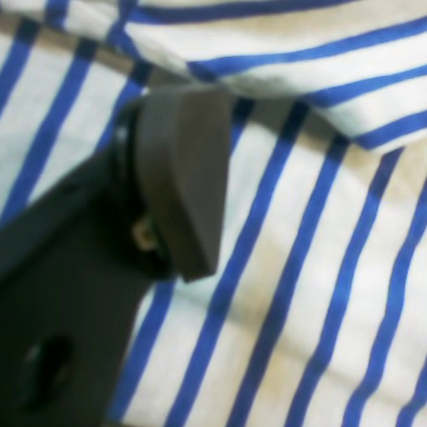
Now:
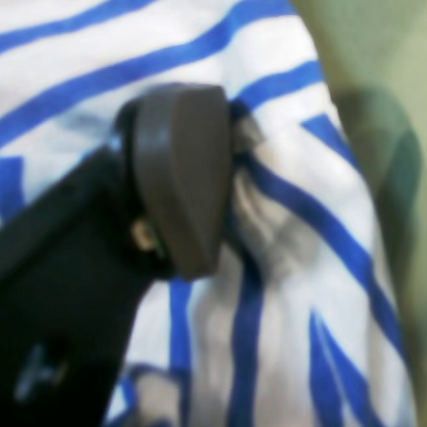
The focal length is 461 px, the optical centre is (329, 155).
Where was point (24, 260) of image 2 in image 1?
on the gripper
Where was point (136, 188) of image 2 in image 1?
on the gripper
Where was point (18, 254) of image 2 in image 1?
on the gripper
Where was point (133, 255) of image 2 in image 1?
on the gripper
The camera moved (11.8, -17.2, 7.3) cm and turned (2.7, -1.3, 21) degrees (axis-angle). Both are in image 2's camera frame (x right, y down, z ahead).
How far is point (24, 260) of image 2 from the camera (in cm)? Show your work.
Match in image 1: it moves with the camera, so can't triangulate
Depth ≈ 6.1 cm
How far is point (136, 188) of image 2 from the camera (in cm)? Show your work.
Match in image 1: it moves with the camera, so can't triangulate
Depth ≈ 7.9 cm
